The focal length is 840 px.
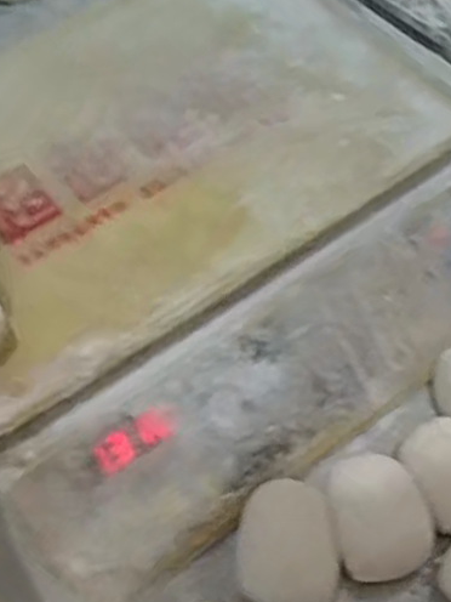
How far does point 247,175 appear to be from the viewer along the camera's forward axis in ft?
1.577

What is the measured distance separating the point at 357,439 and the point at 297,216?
0.448ft

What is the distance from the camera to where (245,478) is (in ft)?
1.494

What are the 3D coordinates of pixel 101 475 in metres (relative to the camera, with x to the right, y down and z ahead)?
(-0.063, 0.088, 0.427)

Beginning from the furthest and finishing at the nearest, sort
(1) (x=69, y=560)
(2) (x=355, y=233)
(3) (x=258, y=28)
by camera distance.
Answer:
(3) (x=258, y=28)
(2) (x=355, y=233)
(1) (x=69, y=560)

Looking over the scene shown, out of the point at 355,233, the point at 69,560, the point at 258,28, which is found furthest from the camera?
the point at 258,28

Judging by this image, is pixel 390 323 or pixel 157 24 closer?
pixel 390 323

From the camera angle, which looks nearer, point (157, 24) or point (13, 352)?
point (13, 352)

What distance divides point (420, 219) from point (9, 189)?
0.235 m

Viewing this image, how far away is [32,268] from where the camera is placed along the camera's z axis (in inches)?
17.88

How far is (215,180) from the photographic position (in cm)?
48.1

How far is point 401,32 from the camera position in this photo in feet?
2.227

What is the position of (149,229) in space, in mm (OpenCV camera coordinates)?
(-41, -38, 466)

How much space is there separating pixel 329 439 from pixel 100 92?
0.251 meters

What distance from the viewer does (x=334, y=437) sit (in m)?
0.476

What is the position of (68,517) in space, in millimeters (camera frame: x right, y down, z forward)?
(-79, 109, 422)

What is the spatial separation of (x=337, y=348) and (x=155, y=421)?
110 millimetres

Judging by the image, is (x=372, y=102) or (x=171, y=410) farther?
(x=372, y=102)

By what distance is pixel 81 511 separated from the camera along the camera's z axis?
0.425m

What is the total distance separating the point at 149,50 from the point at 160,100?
47 mm

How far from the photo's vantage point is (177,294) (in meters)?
0.437

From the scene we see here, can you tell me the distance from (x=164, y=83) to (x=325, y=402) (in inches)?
8.70

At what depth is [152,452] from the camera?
440 mm
